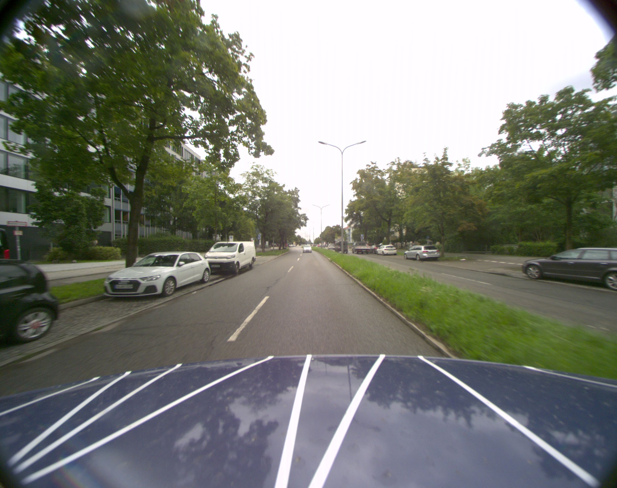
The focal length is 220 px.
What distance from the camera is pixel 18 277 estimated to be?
147 inches

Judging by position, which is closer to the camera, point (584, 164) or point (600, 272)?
point (600, 272)

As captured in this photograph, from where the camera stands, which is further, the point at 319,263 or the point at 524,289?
the point at 319,263

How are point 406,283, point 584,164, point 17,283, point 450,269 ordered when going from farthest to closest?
point 450,269 > point 584,164 > point 406,283 > point 17,283

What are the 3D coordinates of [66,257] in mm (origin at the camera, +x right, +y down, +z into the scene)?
(-22295, 1000, 19833)

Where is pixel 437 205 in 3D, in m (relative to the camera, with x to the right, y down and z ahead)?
(13.44, -4.28, 22.82)

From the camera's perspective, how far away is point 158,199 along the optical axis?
1167 inches

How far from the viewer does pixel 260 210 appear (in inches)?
1216

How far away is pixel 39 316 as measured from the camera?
3937 mm

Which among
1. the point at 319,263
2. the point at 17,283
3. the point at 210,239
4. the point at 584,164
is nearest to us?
the point at 17,283

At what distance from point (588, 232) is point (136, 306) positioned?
125ft

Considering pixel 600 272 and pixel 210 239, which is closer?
pixel 600 272

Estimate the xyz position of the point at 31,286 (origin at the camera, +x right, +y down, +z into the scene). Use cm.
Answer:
(-476, 69, 370)

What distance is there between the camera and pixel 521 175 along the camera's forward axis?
490 inches

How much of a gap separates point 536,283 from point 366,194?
30.7 meters

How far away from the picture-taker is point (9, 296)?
357cm

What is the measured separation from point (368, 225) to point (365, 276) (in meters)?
43.0

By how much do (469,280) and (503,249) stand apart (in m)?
18.1

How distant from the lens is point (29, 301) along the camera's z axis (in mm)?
3718

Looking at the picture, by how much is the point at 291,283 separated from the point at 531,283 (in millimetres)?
10314

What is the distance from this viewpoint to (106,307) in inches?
249

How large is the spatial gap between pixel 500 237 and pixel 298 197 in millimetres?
35625

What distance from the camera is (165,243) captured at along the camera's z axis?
28.5 meters
